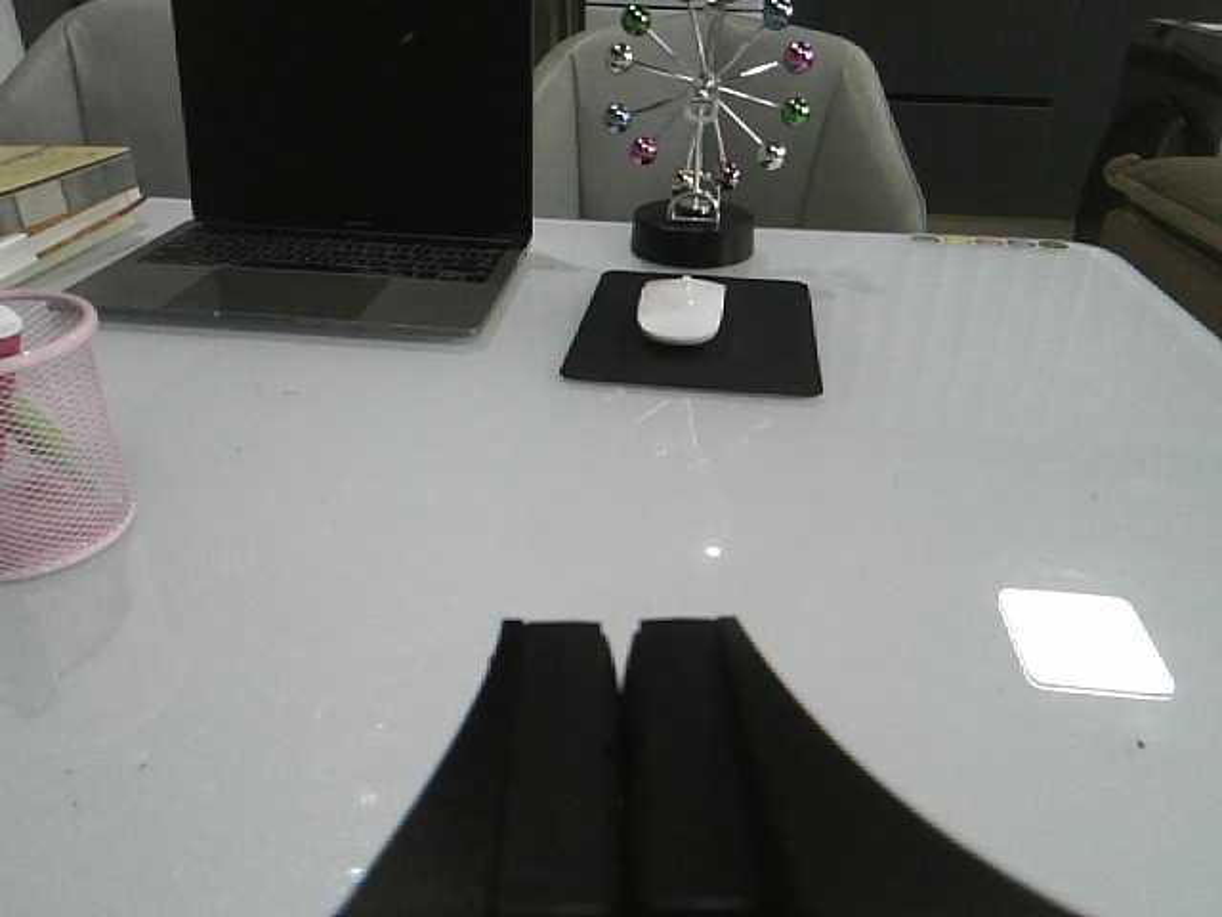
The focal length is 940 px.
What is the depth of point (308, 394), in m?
0.560
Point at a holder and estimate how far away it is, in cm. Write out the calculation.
Pixel: (56, 436)
Opposite edges: (67, 293), (67, 566)
Apparent span = 566 - 293 = 273 px
Real span ≈ 12.1 cm
Depth = focal length × real span / apparent span = 940 × 12.1 / 273 = 41.7 cm
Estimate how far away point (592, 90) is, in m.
1.010
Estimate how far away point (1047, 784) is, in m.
0.319
